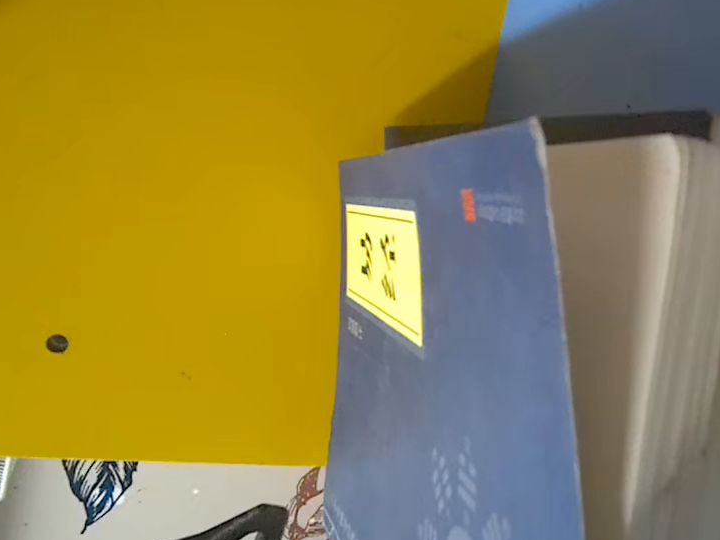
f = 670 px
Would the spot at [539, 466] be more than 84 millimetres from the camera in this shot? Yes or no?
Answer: yes
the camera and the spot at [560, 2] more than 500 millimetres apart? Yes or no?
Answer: no
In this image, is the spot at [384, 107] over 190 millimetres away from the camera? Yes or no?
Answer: yes
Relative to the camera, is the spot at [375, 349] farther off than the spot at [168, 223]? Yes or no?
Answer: no
